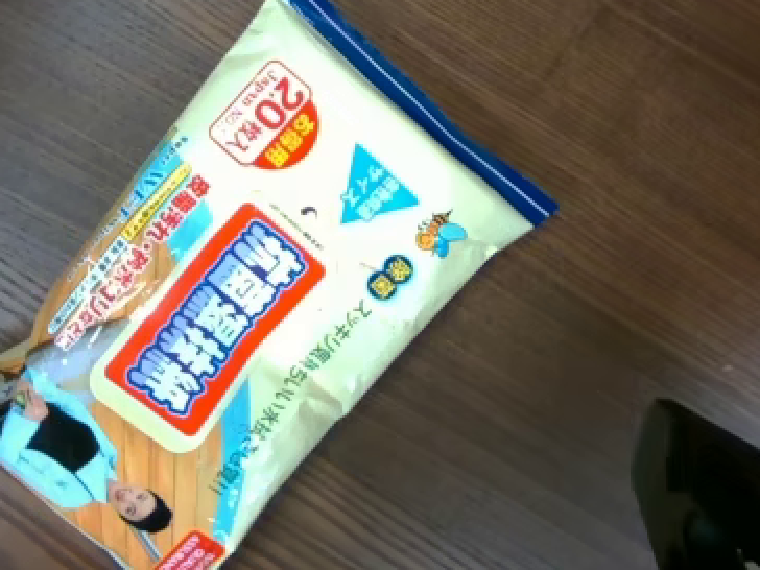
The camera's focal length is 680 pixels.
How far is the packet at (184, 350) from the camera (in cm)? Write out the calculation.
Physical size ≈ 20.8 cm
Edge pixels: (48, 501), (418, 93)
Apparent size = √((418 − 48)² + (501 − 93)²) = 551 px
Depth = focal length × physical size / apparent size = 680 × 20.8 / 551 = 25.7 cm
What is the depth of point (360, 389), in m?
0.27
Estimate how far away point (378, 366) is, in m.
0.27
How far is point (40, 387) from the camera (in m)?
0.25
